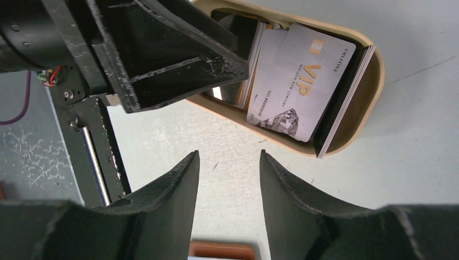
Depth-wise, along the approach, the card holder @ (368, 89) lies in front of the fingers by 5.0 cm.
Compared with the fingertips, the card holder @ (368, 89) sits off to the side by 10.3 cm to the right.
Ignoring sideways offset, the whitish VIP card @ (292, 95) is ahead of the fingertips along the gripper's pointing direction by 6.7 cm.
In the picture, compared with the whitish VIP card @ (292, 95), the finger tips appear lower.
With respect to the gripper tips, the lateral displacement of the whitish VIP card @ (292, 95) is 5.4 cm to the right.
